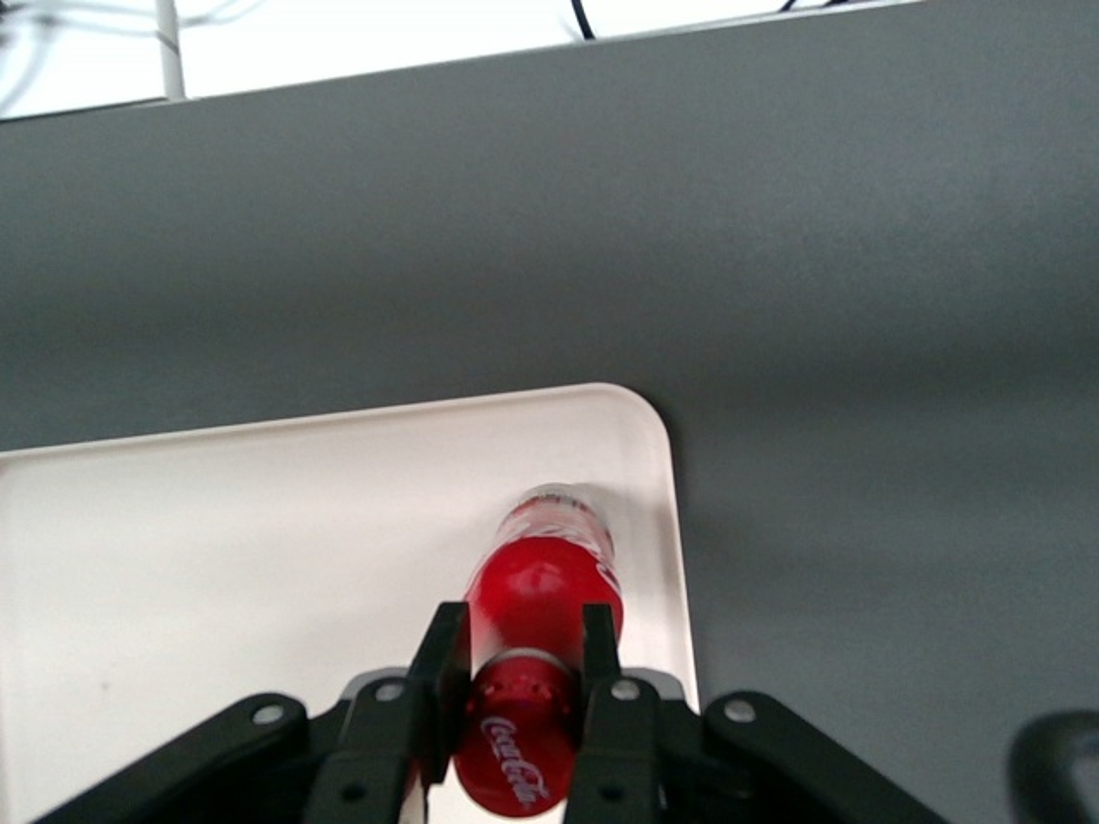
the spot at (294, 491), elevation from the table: 0.0 cm.
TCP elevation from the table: 17.8 cm.
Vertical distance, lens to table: 33.4 cm.
